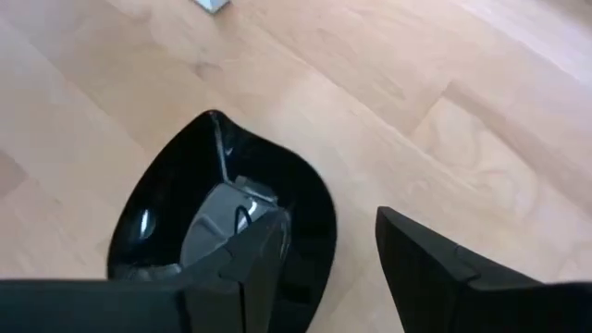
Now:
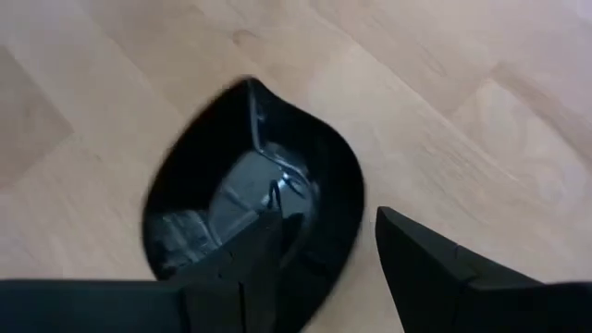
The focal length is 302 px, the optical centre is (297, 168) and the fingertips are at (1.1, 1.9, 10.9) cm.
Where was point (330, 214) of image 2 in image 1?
[304, 241]
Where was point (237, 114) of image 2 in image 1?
[204, 146]
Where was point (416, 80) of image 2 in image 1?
[376, 104]
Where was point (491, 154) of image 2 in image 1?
[451, 169]
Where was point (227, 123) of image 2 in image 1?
[193, 158]
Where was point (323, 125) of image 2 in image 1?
[289, 153]
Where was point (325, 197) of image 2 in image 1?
[296, 224]
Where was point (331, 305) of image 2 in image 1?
[314, 332]
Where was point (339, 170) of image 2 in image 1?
[309, 197]
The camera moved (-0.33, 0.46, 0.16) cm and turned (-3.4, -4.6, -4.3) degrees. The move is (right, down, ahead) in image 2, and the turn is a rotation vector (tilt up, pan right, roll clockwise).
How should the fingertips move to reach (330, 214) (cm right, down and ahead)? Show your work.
Match in image 1: (304, 241)
Lens distortion: small
Corrected for the turn = (304, 241) rotated by (3.4, 4.6, 4.3) degrees = (323, 224)
Disparity in y = 224 - 214 = 10 px
Pixels from centre = 224 - 168 = 56 px
Depth = (focal length * move down - pixels from centre * move ahead) / disparity = (302 * 0.46 - 56 * 0.16) / 10 = (138.92 - 8.96) / 10 = 129.96 / 10 = 13.0 cm
Right of the camera = (x - centre x) * depth / focal length = (330 - 297) * 13.0 / 302 = 1.4 cm
Down from the camera = (y - centre y) * depth / focal length = (214 - 168) * 13.0 / 302 = 2.0 cm
Offset = (right, down, depth) - fingertips = (1.4, 2.0, 13.0) - (1.1, 1.9, 10.9) = (0.3, 0.1, 2.1) cm
Between the fingers? no
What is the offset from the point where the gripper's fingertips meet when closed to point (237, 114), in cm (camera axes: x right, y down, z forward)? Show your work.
Match in image 1: (204, 146)
Lens distortion: small
Corrected for the turn = (204, 146) rotated by (3.4, 4.6, 4.3) degrees = (232, 123)
Disparity in y = 123 - 114 = 9 px, too small to triangulate
Depth ~ 14.9 cm
Right of the camera = (x - centre x) * depth / focal length = (237 - 297) * 14.9 / 302 = -3.0 cm
Down from the camera = (y - centre y) * depth / focal length = (114 - 168) * 14.9 / 302 = -2.7 cm
Offset = (right, down, depth) - fingertips = (-3.0, -2.7, 14.9) - (1.1, 1.9, 10.9) = (-4.1, -4.6, 4.0) cm
Between the fingers? no
